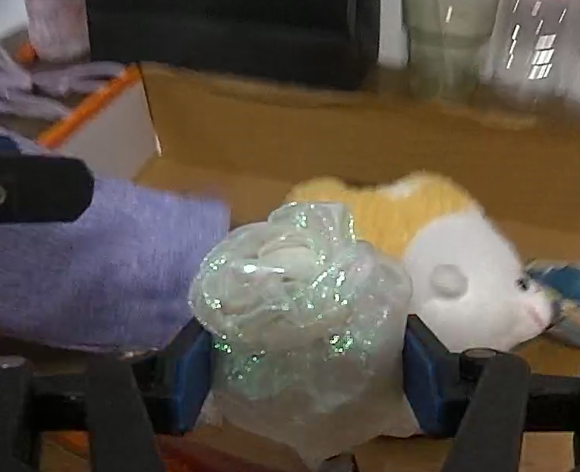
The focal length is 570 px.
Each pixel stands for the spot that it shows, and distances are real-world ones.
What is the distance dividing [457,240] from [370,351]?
126 mm

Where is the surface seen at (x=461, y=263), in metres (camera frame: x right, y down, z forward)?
(0.067, 0.011, 0.217)

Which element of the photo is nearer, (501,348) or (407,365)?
(407,365)

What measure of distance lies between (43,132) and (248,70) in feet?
0.604

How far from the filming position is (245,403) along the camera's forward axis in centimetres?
12.2

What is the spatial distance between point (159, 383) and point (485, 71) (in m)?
0.448

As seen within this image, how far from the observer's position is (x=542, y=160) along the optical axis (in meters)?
0.308

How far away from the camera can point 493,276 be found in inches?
8.37

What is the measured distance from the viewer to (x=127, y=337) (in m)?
0.262

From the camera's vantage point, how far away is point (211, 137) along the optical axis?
38.0cm

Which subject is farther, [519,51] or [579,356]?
[519,51]

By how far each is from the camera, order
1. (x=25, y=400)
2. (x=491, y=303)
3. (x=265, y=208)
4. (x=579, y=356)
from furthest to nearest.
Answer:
1. (x=265, y=208)
2. (x=579, y=356)
3. (x=491, y=303)
4. (x=25, y=400)

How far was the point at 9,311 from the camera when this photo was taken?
0.741ft

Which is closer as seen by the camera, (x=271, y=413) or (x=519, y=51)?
(x=271, y=413)

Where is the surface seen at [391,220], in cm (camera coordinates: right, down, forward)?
(4.7, -0.7, 26.2)

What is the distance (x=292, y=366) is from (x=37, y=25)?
0.564 meters

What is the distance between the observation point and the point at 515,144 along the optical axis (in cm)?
30.8

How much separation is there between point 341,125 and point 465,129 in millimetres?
75

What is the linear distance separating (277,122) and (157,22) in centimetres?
19.3

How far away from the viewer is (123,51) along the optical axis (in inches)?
19.52

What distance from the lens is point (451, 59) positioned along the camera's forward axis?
1.491 feet

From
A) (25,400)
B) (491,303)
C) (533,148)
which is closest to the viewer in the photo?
(25,400)

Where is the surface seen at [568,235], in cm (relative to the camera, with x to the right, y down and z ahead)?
(17.4, 0.2, 32.8)
